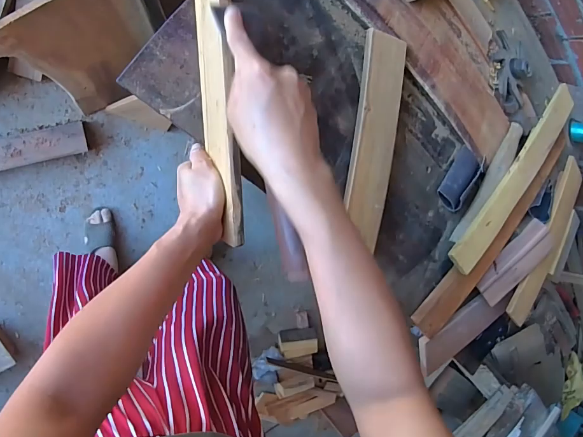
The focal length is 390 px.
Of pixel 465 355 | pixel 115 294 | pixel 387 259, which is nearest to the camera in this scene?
pixel 115 294

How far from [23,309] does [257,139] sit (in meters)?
1.089

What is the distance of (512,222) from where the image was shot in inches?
25.97

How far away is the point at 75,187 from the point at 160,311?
861mm

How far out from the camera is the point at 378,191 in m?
0.526

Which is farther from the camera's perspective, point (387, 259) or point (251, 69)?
point (387, 259)

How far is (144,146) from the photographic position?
1066 mm

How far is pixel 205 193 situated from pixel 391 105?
0.910 feet

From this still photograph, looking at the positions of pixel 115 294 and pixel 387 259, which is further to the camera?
pixel 387 259

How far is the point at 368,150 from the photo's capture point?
0.504 m

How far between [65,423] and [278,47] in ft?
1.444

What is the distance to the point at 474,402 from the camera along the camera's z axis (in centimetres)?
188.1

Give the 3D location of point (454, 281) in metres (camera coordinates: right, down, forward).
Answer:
(0.282, 0.101, 0.623)

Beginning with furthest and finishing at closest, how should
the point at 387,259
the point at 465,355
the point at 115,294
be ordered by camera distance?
the point at 465,355 → the point at 387,259 → the point at 115,294

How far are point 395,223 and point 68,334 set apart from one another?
465 mm

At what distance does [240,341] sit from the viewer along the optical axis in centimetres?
63.1

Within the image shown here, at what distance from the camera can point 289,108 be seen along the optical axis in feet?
0.996

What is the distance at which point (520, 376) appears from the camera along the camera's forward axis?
1782 mm

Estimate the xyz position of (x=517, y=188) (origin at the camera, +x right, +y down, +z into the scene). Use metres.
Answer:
(0.395, -0.059, 0.597)

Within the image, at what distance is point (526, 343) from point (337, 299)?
5.677 feet

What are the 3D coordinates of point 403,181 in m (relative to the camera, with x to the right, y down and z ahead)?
(0.168, -0.056, 0.568)

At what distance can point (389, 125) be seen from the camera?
0.507 metres
